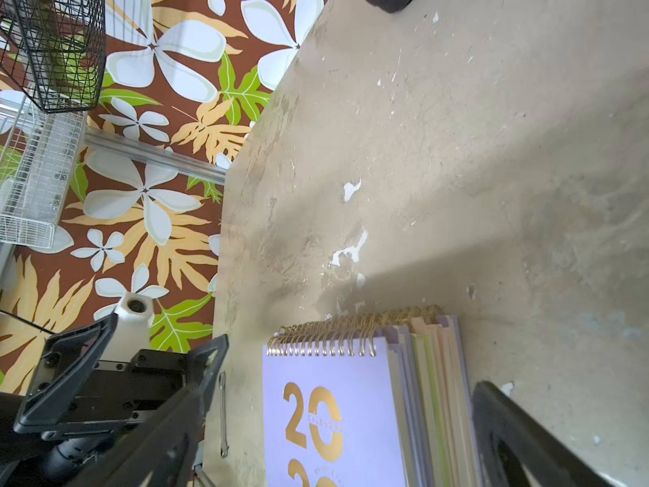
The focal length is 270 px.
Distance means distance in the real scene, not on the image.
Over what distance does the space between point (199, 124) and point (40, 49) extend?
11.21 inches

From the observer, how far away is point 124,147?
75.7 cm

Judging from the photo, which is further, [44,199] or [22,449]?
[44,199]

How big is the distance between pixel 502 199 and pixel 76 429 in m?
0.373

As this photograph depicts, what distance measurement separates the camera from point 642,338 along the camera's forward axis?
4.52 inches

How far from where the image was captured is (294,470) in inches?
7.30

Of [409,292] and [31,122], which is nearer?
[409,292]

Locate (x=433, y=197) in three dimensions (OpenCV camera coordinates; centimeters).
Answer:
(8.8, -3.4, 21.6)

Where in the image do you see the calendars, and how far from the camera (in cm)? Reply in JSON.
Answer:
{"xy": [328, 421], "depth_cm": 16.2}

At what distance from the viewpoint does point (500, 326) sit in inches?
6.41

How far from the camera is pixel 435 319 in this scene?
18.1 centimetres

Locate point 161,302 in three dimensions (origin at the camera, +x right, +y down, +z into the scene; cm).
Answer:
(-41.8, 14.1, 72.1)

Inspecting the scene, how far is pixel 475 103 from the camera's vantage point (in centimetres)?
19.7

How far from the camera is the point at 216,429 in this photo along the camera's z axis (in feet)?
1.851

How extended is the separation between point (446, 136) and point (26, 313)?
0.820 m

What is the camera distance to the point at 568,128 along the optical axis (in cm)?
14.8

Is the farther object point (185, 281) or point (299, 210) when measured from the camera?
point (185, 281)

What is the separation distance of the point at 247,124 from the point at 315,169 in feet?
1.437
